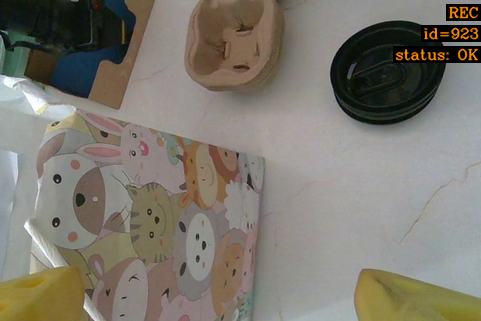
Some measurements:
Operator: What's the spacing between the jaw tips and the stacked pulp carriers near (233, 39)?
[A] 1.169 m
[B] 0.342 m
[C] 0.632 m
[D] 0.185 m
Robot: [B]
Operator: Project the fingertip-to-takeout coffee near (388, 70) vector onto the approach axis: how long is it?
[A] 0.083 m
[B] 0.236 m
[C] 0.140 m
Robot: [B]
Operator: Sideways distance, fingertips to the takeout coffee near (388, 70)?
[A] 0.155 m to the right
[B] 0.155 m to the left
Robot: [A]
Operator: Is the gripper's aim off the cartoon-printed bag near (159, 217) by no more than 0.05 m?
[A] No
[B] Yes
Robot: [A]
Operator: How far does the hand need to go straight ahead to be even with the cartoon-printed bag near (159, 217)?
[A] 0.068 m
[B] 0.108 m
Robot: [B]
